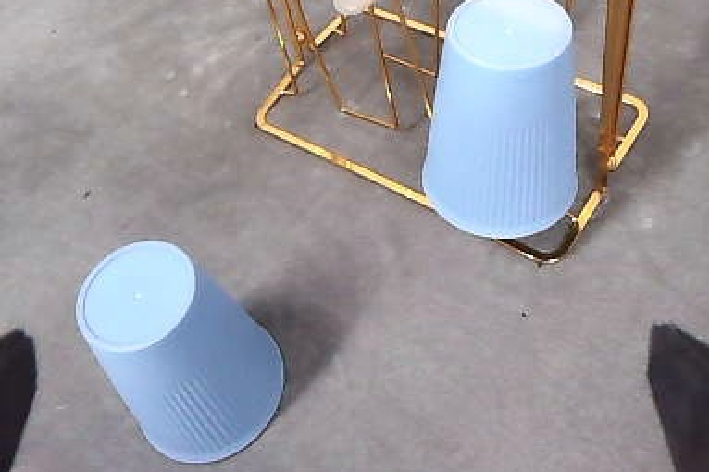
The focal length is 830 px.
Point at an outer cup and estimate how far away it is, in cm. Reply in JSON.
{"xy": [500, 161], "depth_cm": 38.6}
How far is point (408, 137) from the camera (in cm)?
53.9
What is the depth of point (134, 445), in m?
0.448
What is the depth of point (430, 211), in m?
0.501
